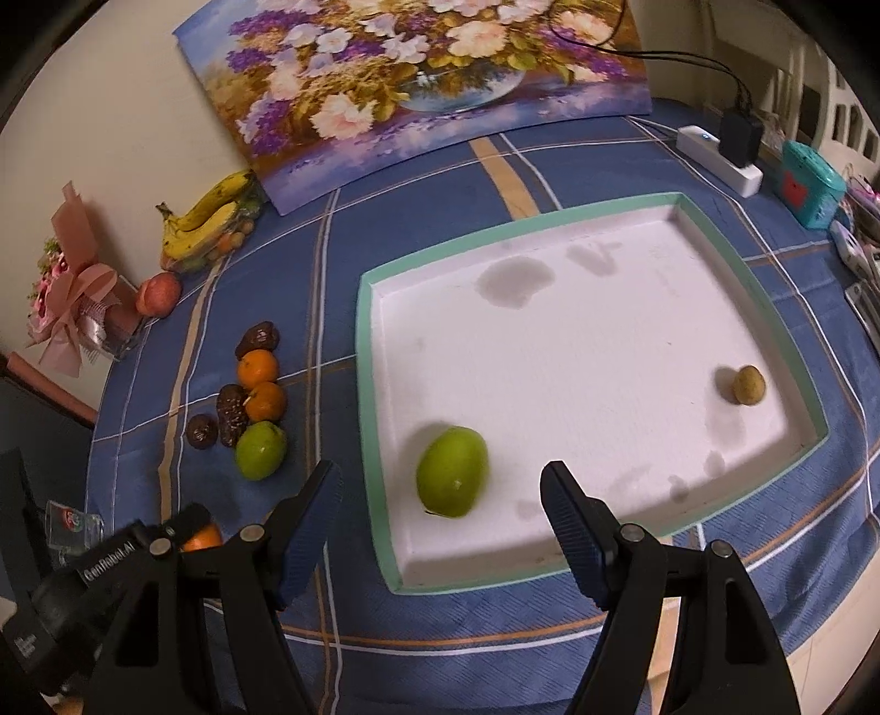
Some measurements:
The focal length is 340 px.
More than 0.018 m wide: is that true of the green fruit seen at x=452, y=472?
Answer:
Yes
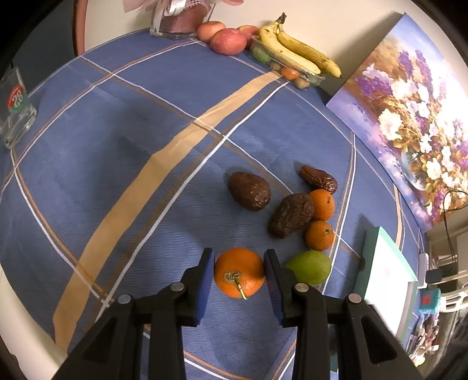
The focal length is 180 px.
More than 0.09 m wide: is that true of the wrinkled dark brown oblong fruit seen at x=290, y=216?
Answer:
No
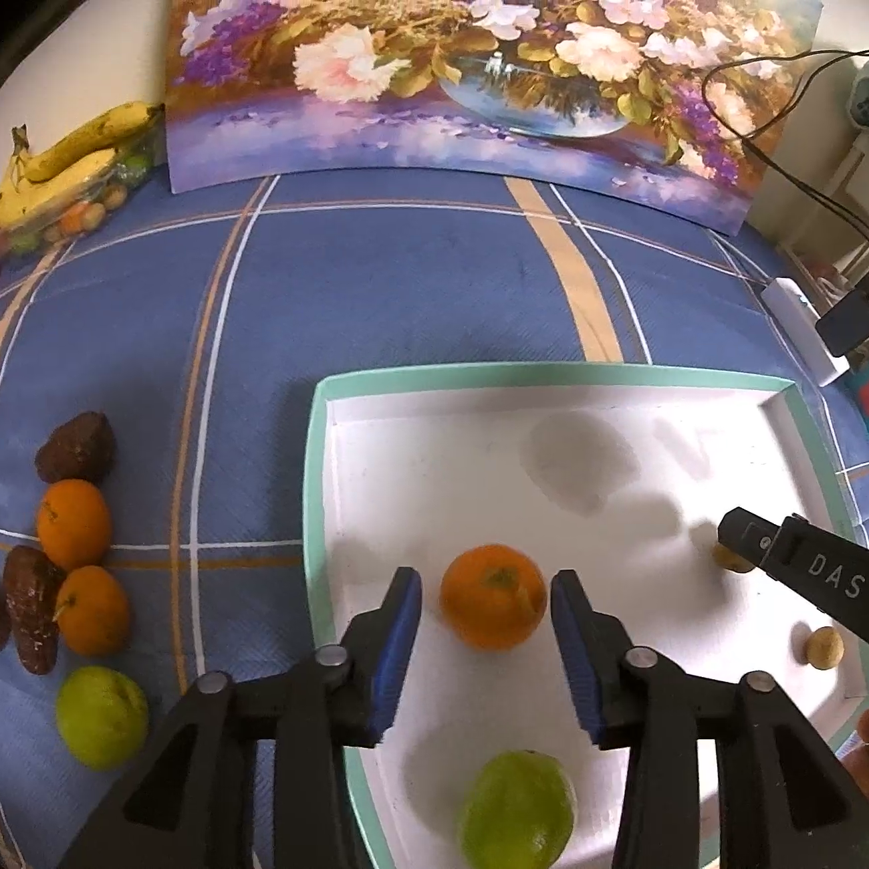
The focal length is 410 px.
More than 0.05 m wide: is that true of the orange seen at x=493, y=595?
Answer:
No
